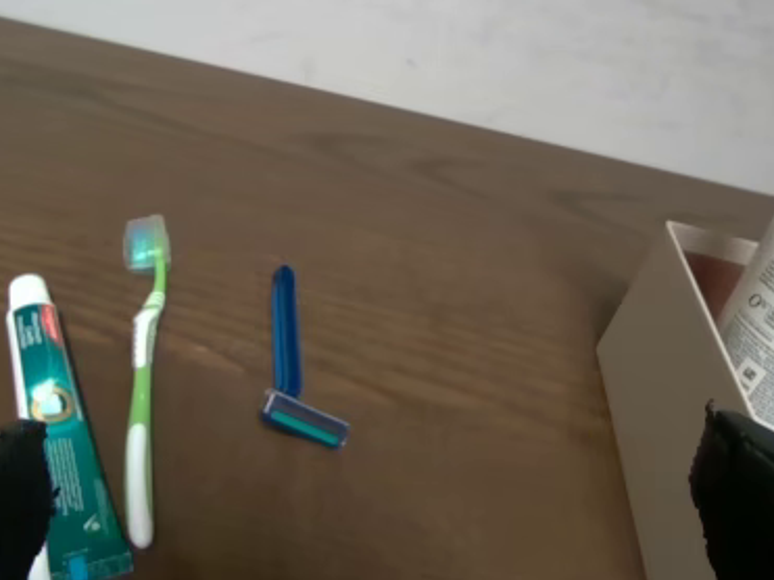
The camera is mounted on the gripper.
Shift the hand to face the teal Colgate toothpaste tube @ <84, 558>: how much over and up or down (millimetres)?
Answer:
94 mm left / 135 mm down.
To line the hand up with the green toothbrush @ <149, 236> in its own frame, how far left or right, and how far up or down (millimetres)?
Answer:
116 mm left / 102 mm down.
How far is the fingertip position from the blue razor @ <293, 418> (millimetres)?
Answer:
About 211 mm.
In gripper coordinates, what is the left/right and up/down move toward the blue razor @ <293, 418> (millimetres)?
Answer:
29 mm left / 139 mm down.
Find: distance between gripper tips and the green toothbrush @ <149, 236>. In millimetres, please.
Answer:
About 299 mm.
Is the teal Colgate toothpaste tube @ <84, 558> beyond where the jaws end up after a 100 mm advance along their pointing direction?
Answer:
No.
